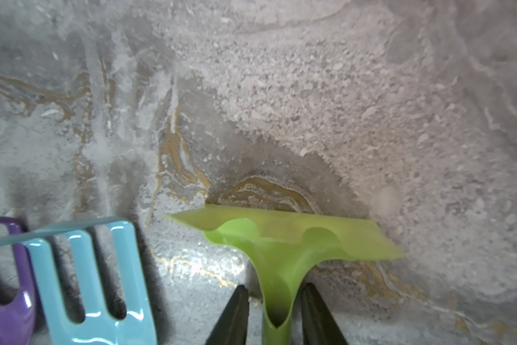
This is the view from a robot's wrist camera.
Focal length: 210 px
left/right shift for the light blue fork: 9.6 centimeters left
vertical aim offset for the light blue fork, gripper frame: 4.0 centimeters down
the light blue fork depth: 11.6 centimeters
